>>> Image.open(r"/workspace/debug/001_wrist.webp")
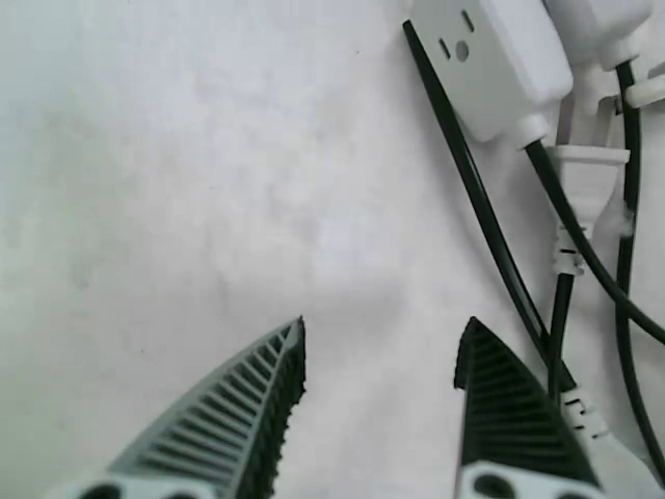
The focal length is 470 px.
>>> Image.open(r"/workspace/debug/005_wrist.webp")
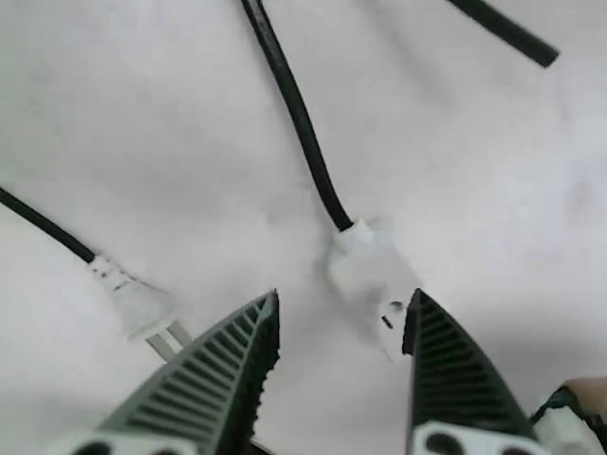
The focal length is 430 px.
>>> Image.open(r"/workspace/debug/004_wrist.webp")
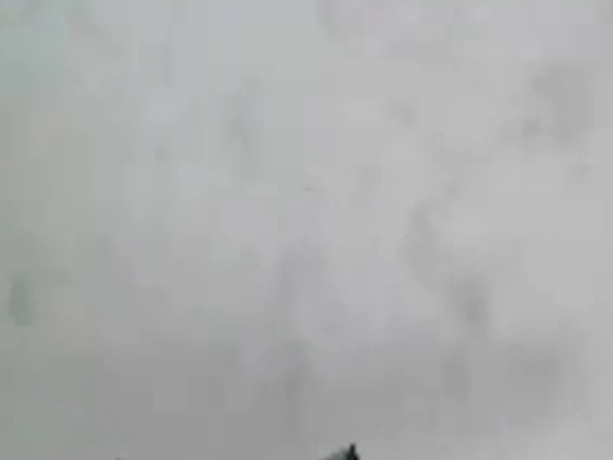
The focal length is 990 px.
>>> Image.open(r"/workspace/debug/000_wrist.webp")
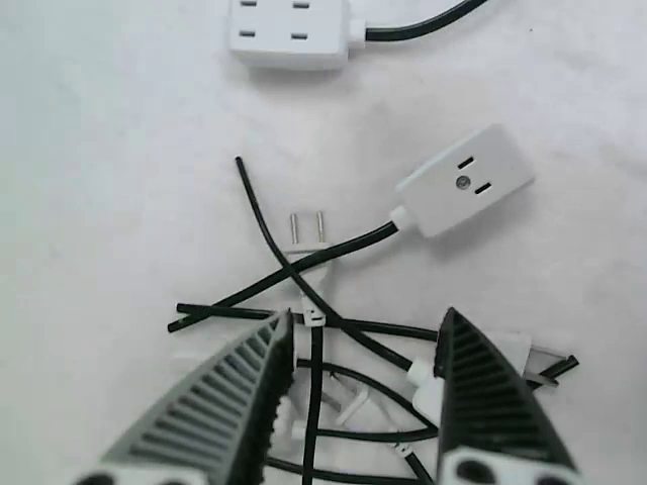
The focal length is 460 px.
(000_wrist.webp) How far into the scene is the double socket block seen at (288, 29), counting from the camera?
About 7.0 in.
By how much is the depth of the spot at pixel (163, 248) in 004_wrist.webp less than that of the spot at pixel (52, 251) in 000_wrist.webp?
2.2 in.
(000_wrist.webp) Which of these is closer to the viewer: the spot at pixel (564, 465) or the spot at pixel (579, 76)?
The spot at pixel (564, 465).
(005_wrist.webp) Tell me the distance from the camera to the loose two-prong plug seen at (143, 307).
About 7.2 in.
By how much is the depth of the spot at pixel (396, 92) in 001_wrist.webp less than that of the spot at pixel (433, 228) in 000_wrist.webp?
1.2 in.
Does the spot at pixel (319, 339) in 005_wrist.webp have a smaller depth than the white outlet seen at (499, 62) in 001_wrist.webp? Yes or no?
No.
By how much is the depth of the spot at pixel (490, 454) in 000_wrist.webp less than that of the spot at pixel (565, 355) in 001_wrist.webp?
2.3 in.
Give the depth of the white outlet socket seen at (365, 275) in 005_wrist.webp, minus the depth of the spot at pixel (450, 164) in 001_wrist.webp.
1.1 in.
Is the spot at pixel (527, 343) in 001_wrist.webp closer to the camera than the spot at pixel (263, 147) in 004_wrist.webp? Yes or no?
Yes.
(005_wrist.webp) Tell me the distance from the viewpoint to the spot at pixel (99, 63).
About 5.0 in.
